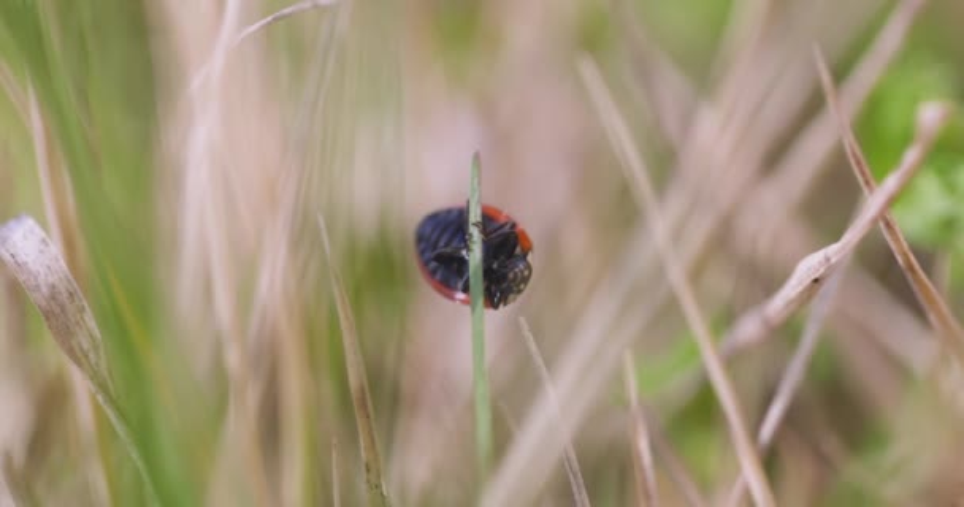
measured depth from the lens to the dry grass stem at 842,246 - 8.9 cm
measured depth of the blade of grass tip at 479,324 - 8.9 cm
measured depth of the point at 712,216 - 13.0 cm
